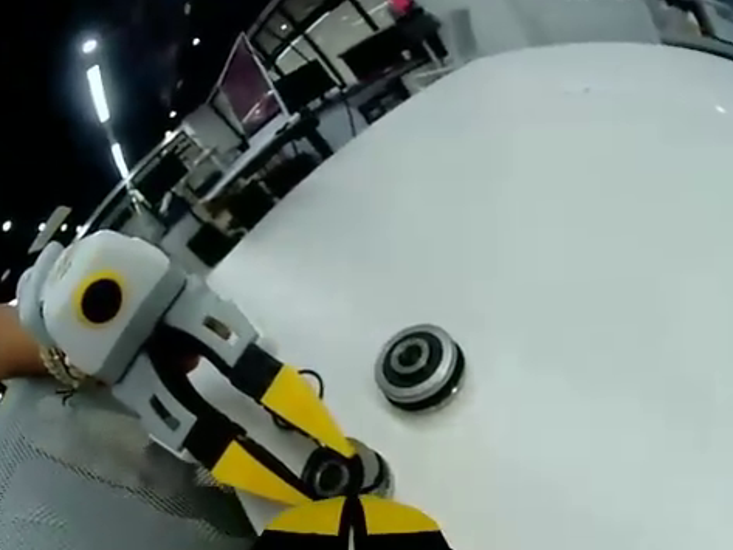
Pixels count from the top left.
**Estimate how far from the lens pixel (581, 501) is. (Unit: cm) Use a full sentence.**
Along the camera's viewing axis, pixel (581, 501) is 7.9 centimeters out.

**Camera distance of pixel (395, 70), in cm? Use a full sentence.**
The camera sees pixel (395, 70) at a depth of 192.7 centimeters.

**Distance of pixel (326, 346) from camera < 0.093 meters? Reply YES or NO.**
NO

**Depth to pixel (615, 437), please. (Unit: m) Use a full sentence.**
Pixel (615, 437) sits 0.088 meters from the camera.

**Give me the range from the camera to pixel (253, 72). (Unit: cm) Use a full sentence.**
The depth of pixel (253, 72) is 58.5 centimeters.

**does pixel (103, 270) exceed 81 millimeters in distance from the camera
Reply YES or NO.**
YES

